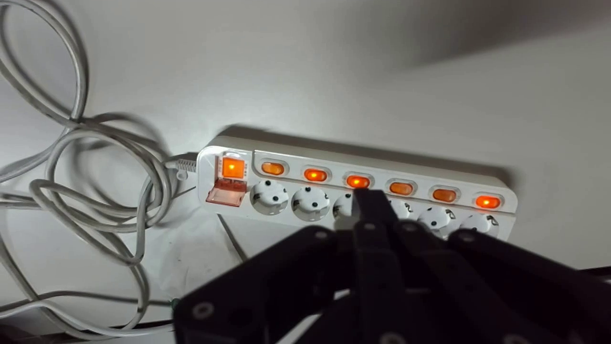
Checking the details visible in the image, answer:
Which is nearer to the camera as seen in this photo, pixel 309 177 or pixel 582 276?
pixel 582 276

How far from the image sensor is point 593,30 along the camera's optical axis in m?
0.315

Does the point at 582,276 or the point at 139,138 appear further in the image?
the point at 139,138

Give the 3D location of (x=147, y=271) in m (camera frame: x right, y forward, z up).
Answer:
(-0.198, 0.434, -0.121)

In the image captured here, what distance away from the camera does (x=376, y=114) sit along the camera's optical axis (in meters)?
0.354

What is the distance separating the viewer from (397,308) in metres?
0.079

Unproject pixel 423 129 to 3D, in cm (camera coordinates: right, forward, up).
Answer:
(11.8, 35.7, 4.5)

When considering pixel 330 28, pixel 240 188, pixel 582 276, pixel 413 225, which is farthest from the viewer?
pixel 240 188

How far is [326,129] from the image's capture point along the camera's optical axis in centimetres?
36.3

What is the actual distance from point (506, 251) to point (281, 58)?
0.280 m

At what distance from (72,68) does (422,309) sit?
1.327ft

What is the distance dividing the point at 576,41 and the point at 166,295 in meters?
0.529

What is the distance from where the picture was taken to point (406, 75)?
0.339 meters

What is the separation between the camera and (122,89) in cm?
36.2

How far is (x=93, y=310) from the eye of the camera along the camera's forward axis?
47.9 cm

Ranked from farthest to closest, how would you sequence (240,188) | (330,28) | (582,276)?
(240,188)
(330,28)
(582,276)

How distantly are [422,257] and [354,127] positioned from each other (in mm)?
267

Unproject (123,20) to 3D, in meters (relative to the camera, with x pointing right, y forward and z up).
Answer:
(-0.178, 0.338, 0.148)

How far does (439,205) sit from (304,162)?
142 mm

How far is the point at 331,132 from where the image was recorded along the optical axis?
1.194ft

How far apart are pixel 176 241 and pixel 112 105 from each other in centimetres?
16.7

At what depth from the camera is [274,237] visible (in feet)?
1.368
